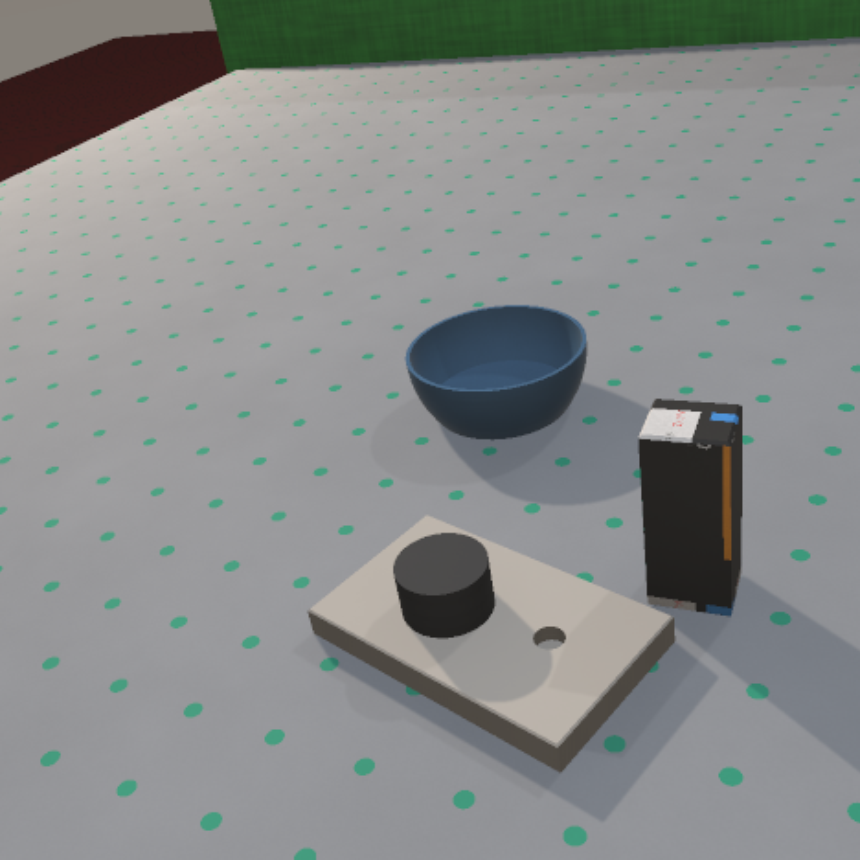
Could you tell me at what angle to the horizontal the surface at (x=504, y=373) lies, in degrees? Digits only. 0
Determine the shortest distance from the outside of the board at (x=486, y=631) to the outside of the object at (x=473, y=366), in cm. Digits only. 4.7
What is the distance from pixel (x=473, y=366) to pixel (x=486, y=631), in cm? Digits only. 14.7
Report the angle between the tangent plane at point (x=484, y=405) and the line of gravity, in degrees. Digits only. 7
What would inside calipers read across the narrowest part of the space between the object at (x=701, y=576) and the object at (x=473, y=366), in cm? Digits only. 7.2
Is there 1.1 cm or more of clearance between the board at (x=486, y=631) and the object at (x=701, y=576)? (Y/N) N
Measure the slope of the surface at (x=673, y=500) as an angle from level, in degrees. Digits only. 90
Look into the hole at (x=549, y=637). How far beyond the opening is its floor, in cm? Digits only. 0.4
